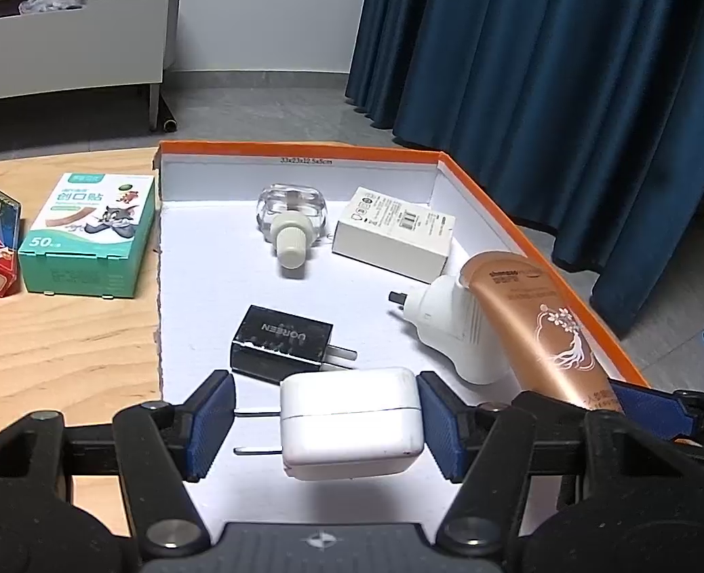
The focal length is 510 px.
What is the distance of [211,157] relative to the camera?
345mm

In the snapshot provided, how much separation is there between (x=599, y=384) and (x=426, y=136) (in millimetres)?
1437

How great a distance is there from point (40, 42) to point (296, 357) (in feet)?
3.753

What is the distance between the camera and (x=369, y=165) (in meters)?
0.387

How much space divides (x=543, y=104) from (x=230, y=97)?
104.1 centimetres

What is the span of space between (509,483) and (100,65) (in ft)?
4.199

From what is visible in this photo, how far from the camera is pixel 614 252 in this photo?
3.196 feet

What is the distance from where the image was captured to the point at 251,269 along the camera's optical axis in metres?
0.310

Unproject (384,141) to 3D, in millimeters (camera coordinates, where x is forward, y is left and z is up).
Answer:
(1560, -107, 457)

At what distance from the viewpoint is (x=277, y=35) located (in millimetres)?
1627

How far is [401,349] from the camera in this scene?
11.02 inches

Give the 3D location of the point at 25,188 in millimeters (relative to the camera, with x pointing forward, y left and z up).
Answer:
(338, 259, 76)

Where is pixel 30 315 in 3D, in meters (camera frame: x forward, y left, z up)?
(0.243, 0.179, -0.018)

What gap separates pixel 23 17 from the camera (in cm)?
85.7

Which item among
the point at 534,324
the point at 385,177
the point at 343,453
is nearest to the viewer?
the point at 343,453

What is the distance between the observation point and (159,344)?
0.817 ft

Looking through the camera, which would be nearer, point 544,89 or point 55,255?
point 55,255

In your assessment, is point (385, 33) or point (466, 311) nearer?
point (466, 311)

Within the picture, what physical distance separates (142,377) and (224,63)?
165.1 cm

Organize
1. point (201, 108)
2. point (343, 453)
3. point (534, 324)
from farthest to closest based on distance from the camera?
point (201, 108) > point (534, 324) > point (343, 453)

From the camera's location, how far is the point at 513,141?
1180mm

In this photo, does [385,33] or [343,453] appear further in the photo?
[385,33]

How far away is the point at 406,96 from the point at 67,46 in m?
0.981
